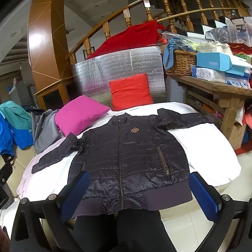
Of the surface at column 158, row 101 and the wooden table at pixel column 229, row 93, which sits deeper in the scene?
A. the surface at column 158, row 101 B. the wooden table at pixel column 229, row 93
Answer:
A
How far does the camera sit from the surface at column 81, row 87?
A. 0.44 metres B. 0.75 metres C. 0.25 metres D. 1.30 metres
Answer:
D
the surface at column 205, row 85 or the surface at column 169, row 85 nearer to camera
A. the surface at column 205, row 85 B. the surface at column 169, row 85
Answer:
A
